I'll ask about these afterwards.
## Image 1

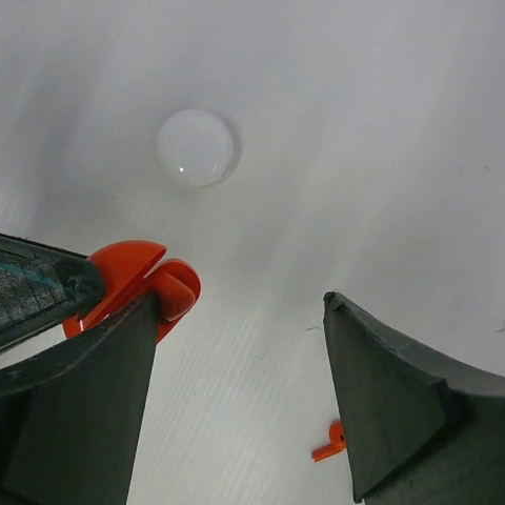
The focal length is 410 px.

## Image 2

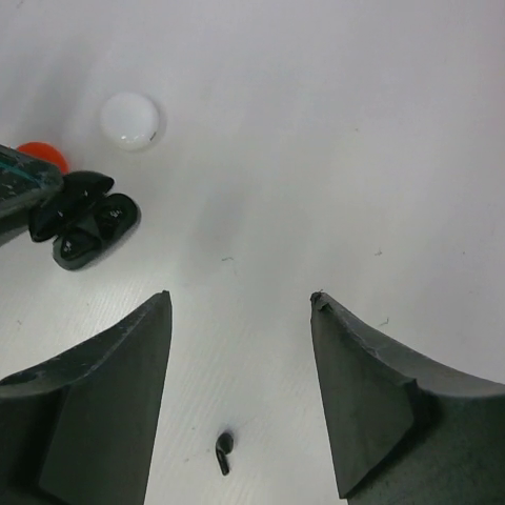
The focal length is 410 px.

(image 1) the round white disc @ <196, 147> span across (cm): 4.9
